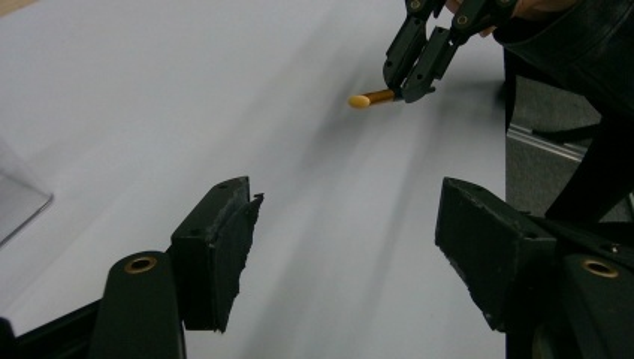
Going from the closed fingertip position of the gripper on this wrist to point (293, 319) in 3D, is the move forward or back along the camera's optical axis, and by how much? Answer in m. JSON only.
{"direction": "forward", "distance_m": 0.071}

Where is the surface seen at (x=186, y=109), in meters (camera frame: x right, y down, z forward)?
(-0.110, -0.058, 0.274)

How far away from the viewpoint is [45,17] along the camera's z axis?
33.2cm

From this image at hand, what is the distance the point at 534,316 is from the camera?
0.071 meters

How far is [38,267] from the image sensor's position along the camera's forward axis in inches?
7.22

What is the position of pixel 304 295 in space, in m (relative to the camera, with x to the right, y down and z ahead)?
(-0.007, 0.069, 0.192)

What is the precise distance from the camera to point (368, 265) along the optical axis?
0.209 m

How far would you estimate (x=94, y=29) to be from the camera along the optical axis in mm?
329

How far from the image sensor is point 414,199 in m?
0.246

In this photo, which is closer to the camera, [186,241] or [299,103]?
[186,241]

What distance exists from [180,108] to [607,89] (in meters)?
0.361

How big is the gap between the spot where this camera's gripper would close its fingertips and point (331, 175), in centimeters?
13.7

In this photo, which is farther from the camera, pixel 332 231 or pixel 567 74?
pixel 567 74

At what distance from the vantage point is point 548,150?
4.262ft

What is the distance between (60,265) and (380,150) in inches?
9.13

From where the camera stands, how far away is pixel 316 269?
20.3 centimetres

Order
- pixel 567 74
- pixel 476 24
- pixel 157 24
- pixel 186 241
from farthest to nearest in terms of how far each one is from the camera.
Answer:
pixel 157 24, pixel 567 74, pixel 476 24, pixel 186 241

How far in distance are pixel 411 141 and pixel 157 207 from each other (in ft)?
0.684

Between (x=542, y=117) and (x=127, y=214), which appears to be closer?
(x=127, y=214)

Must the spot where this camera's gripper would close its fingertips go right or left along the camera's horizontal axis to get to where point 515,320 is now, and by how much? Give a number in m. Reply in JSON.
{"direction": "right", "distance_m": 0.034}

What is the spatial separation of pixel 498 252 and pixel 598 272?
0.017 m

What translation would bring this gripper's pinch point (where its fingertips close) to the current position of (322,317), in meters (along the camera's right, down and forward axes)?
(-0.007, 0.073, 0.073)

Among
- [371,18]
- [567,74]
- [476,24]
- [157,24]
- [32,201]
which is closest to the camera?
[476,24]

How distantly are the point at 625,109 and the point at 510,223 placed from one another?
0.325 meters

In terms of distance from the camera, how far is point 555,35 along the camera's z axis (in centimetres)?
24.5

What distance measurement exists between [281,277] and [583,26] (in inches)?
11.00

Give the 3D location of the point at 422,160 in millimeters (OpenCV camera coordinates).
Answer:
(90, -15, 271)
